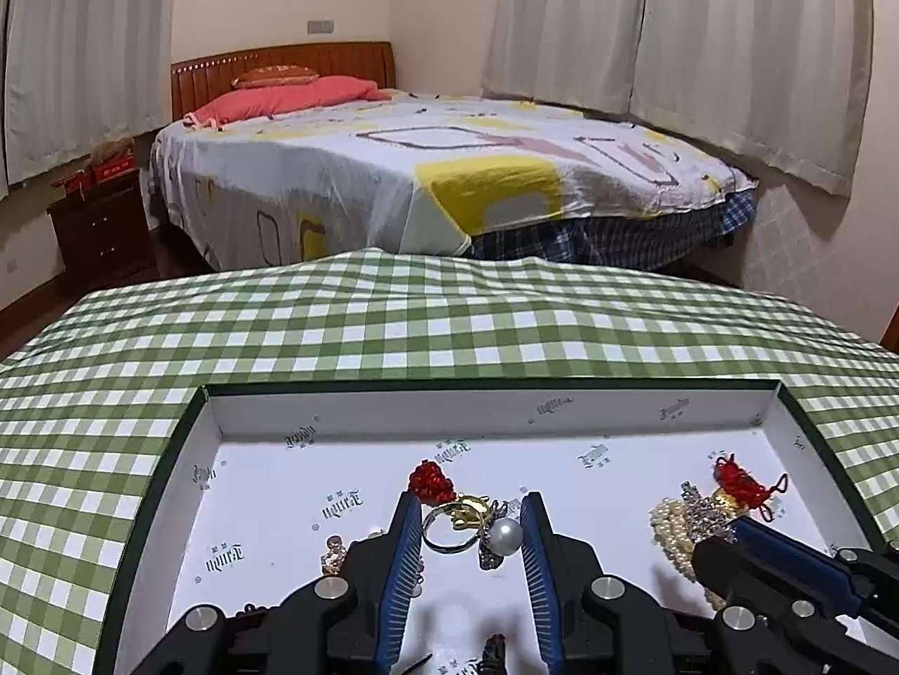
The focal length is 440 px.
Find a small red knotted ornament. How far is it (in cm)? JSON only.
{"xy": [430, 486], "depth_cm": 17.8}
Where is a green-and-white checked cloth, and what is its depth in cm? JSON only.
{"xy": [106, 391], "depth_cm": 22.0}
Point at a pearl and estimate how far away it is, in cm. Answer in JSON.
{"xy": [505, 534], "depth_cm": 11.9}
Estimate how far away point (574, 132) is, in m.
0.877
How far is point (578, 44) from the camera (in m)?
1.258
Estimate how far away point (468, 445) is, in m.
0.209
